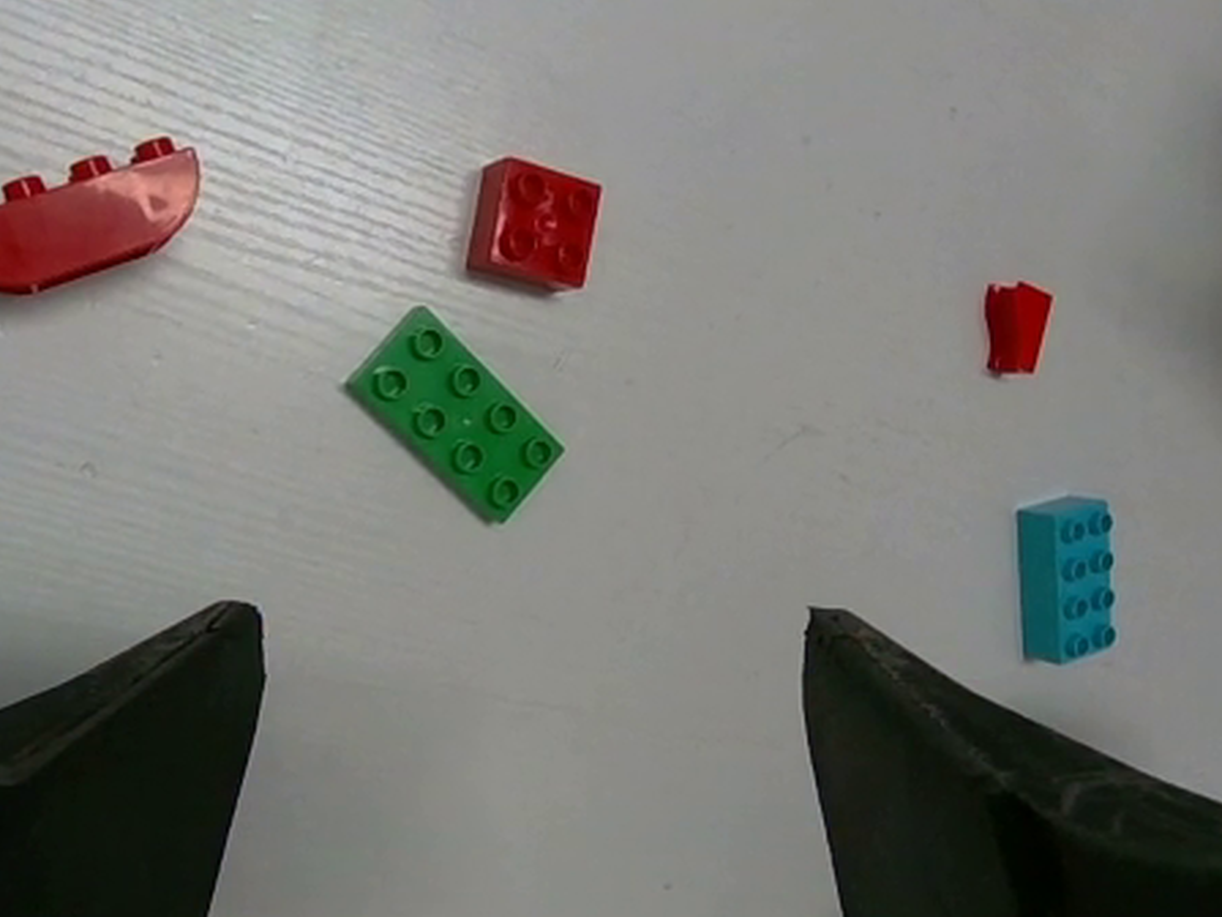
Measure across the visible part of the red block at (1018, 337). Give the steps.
Real span ~ 3.3 cm
Opposite edges: (1018, 285), (1018, 372)
Apparent span = 372 - 285 = 87 px
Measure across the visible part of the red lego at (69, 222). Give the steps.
Real span ~ 2.0 cm
Opposite edges: (58, 186), (84, 273)
Apparent span = sqrt((84 - 58)**2 + (273 - 186)**2) = 91 px
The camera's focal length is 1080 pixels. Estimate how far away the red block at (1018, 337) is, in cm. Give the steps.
Depth = focal length * real span / apparent span = 1080 * 3.3 / 87 = 41.0 cm
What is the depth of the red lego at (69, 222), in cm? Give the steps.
Depth = focal length * real span / apparent span = 1080 * 2.0 / 91 = 23.7 cm
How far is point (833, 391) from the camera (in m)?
0.391
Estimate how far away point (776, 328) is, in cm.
37.7
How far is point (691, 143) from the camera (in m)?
0.354
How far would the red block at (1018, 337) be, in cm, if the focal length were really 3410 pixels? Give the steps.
Depth = focal length * real span / apparent span = 3410 * 3.3 / 87 = 129.3 cm
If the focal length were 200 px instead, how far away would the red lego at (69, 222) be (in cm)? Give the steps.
Depth = focal length * real span / apparent span = 200 * 2.0 / 91 = 4.4 cm
